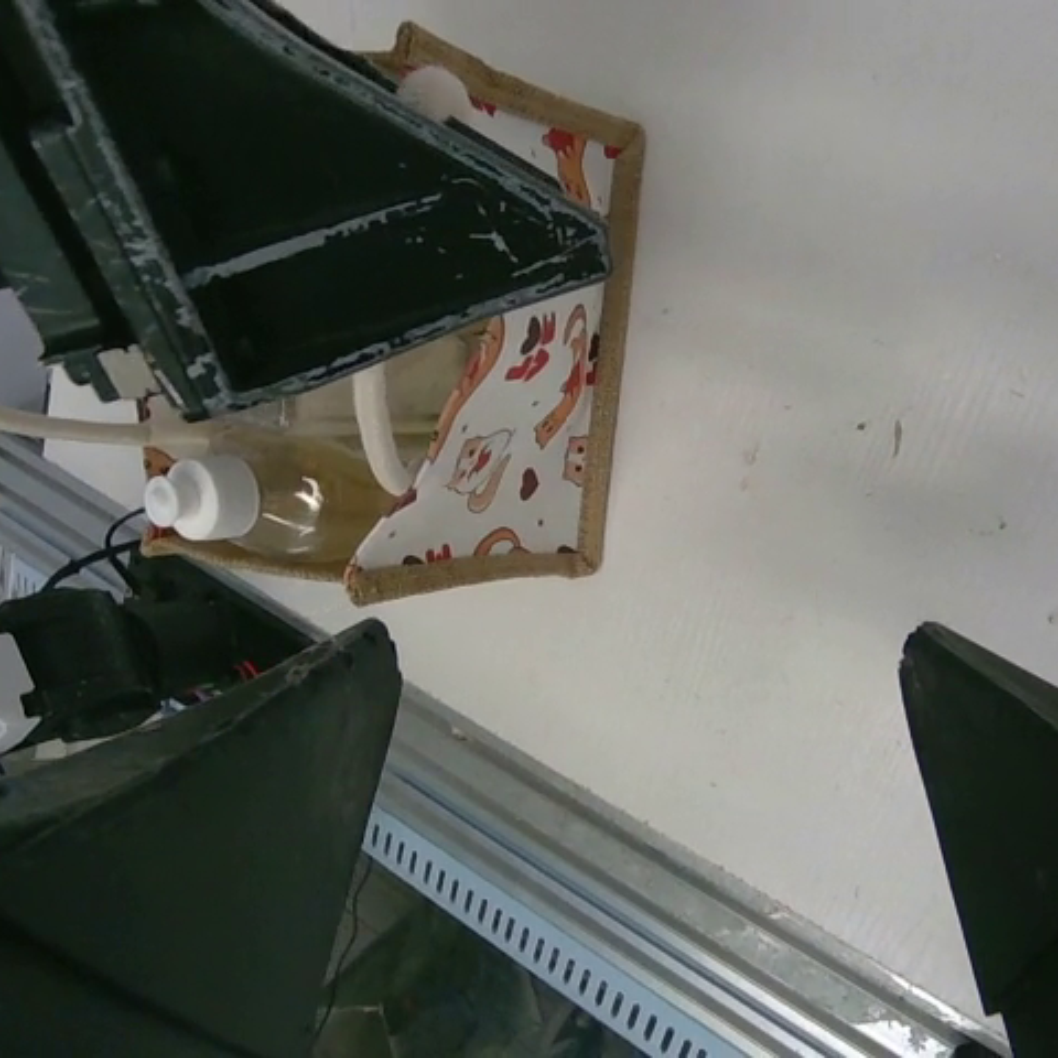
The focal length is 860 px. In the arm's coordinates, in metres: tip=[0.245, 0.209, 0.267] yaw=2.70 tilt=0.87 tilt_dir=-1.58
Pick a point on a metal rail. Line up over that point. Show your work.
Metal rail: at (611, 880)
Where the gripper would land: (912, 519)
Offset right in the image ~ -0.154 m
Offset up in the image ~ -0.206 m
Image right, in the arm's axes = (cos(yaw), sin(yaw)) = (cos(2.70), sin(2.70)) = (-0.904, 0.427)
Image up, in the arm's axes = (-sin(yaw), cos(yaw)) = (-0.427, -0.904)
Move = offset right * image right + offset up * image up = -0.154 * (-0.904, 0.427) + (-0.206) * (-0.427, -0.904) = (0.227, 0.120) m
Target = tip + move = (0.245, 0.209) + (0.227, 0.120) = (0.472, 0.329) m
Distance to move = sqrt(0.227**2 + 0.120**2) = 0.257 m
Already lined up (within 0.02 m)? 0.257 >= 0.02, so no
